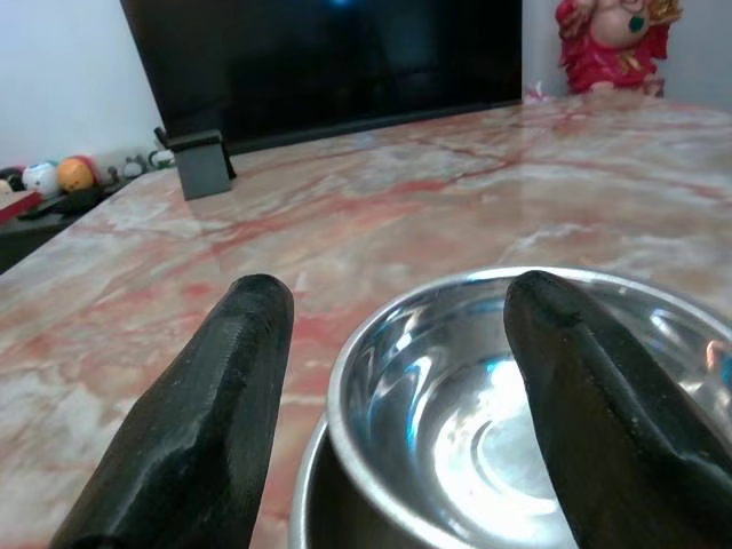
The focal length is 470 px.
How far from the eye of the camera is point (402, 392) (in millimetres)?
198

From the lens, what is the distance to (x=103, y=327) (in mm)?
351

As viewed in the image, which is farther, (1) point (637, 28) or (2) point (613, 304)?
(1) point (637, 28)

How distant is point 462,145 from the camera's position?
2.081 ft

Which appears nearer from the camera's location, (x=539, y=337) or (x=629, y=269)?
(x=539, y=337)

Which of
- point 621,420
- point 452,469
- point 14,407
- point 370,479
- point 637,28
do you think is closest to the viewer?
point 621,420

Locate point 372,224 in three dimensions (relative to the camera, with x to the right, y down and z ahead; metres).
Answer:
(0.000, -0.047, 0.439)

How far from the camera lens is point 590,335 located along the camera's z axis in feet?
0.234

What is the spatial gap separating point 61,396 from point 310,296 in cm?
16.8

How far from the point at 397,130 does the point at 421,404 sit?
67.3 cm

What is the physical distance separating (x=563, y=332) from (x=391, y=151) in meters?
0.627

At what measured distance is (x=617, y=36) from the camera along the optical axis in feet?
4.116

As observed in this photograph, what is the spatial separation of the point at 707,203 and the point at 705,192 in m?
0.024

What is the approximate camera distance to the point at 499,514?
0.167m

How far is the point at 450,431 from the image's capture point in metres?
0.197

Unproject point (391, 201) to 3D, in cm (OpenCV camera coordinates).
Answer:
(2.0, -7.6, 48.7)

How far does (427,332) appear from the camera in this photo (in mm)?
215

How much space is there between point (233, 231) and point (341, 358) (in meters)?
0.339

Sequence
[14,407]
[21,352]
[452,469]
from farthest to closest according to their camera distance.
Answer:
[21,352] > [14,407] > [452,469]

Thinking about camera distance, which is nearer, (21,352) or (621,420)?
(621,420)

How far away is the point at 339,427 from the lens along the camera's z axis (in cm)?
15.5

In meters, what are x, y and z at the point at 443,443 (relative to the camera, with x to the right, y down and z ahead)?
(0.030, 0.070, 0.194)

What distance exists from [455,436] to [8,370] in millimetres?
315
